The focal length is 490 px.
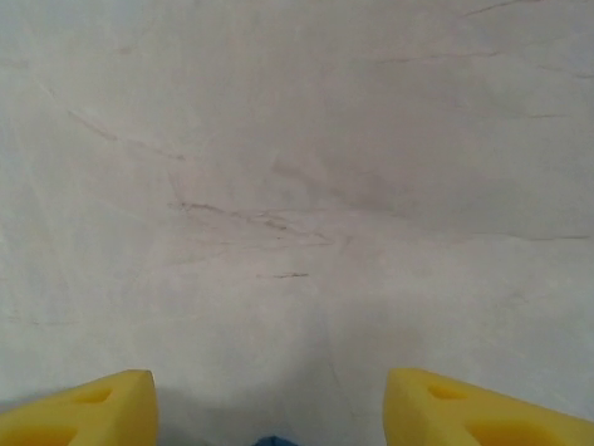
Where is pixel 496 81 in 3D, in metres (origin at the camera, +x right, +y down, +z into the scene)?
(0.059, -0.042, 0.150)

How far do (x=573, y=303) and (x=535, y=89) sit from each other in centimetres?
6.2

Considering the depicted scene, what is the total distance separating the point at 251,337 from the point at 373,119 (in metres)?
0.075

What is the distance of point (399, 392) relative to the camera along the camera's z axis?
85mm

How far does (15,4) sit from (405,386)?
176mm

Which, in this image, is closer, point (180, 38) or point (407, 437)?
point (407, 437)

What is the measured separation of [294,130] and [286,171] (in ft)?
0.043

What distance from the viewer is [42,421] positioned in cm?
6.9

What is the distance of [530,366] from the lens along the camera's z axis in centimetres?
14.1

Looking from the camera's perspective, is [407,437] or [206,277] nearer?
[407,437]

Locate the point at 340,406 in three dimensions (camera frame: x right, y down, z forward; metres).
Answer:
(0.012, 0.052, 0.143)

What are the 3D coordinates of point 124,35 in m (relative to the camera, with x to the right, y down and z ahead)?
(-0.058, -0.063, 0.159)

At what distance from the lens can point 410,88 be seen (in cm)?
15.2

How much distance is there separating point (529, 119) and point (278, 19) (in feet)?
0.270

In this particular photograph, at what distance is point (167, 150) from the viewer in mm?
154

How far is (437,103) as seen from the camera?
0.494ft

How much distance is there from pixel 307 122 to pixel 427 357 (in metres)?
0.077

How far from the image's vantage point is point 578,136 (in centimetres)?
14.7

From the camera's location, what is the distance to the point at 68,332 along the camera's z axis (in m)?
0.150

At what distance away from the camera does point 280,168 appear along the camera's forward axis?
0.152 m
